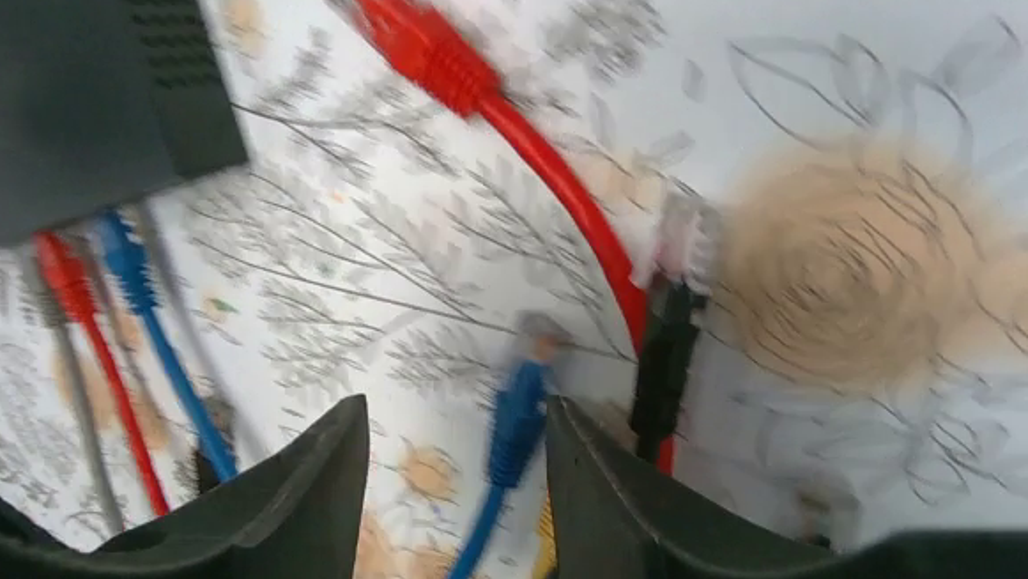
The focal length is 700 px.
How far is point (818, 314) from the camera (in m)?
0.127
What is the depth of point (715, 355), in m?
0.141
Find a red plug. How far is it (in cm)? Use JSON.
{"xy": [409, 32], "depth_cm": 13.8}
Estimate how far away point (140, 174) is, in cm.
18.2
